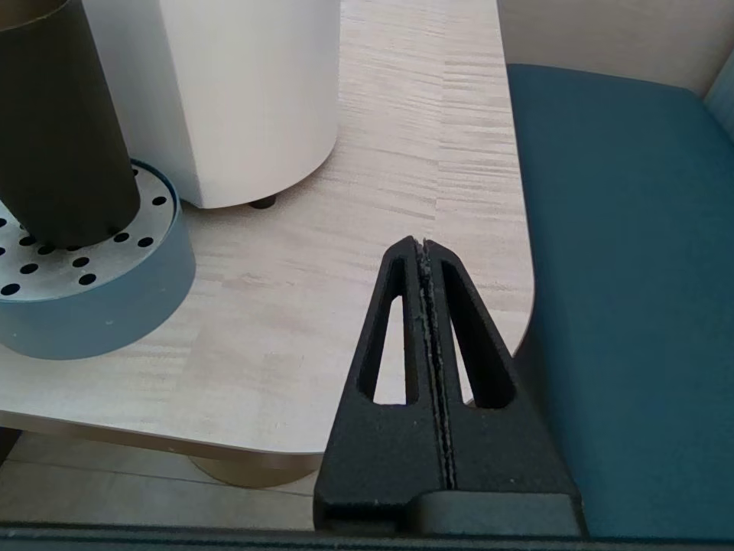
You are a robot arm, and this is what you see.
| distance from camera to the cup at x=28, y=129 | 20 centimeters |
| lens-to-surface at x=608, y=24 distance | 119 centimeters |
| foreground pick, the surface at x=588, y=485 vs the surface at x=545, y=89 | The surface at x=588, y=485 |
| front-most of the surface at x=492, y=23, the surface at x=82, y=66 | The surface at x=82, y=66 |
| line length the cup at x=28, y=129 to the surface at x=82, y=66 | 3 centimeters |
